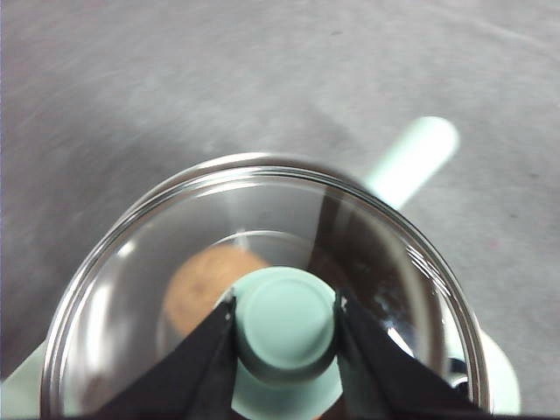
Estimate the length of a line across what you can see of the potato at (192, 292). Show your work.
Actual size ≈ 4.4 cm
Endpoints: (165, 316), (244, 249)
Size in pixels = √((244 - 165)² + (316 - 249)²) = 104 px
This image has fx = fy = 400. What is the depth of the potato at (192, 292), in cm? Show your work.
Depth = focal length · actual size / size in pixels = 400 · 4.4 / 104 = 16.9 cm
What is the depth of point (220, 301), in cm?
11.5
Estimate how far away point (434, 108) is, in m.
0.397
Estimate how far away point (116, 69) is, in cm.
36.3
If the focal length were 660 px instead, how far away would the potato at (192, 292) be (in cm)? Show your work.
Depth = focal length · actual size / size in pixels = 660 · 4.4 / 104 = 27.9 cm
